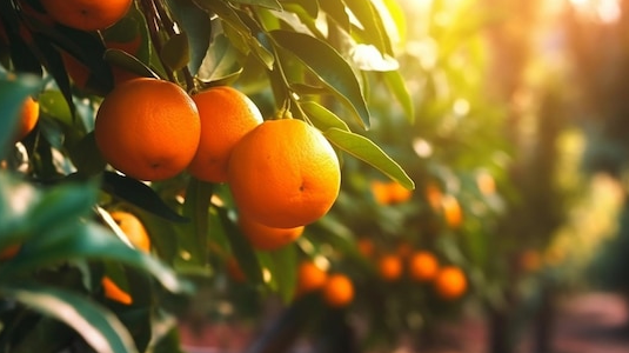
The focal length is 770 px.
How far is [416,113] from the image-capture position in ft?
6.55

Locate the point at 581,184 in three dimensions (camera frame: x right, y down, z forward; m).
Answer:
(2.21, 0.06, 6.43)

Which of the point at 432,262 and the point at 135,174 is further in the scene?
the point at 432,262

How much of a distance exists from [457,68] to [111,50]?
1.69 m

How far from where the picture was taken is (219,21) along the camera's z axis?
26.3 inches

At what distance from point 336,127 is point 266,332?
6.57 feet

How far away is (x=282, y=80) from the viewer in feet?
2.07

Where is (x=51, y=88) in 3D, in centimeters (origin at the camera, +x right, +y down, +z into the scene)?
(-27, -9, 79)

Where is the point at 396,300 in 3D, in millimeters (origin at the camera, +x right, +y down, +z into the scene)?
(249, 376, 2351)

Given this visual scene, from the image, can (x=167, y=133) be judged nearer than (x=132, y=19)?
Yes

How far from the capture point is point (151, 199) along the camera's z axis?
60 centimetres

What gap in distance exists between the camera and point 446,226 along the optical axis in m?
2.00

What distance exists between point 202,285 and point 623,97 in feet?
11.3

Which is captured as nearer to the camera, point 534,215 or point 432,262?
point 432,262

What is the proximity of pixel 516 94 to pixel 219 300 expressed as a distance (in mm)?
2845

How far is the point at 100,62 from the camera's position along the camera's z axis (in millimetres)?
592

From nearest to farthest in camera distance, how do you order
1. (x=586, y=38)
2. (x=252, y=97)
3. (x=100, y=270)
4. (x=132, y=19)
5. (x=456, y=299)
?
1. (x=132, y=19)
2. (x=100, y=270)
3. (x=252, y=97)
4. (x=456, y=299)
5. (x=586, y=38)

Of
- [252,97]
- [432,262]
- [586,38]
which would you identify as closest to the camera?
[252,97]

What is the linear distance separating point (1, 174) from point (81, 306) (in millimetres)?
65

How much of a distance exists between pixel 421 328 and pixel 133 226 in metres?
2.08

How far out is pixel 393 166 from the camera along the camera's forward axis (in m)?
0.59

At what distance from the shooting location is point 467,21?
7.01 feet

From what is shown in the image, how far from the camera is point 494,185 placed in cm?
230
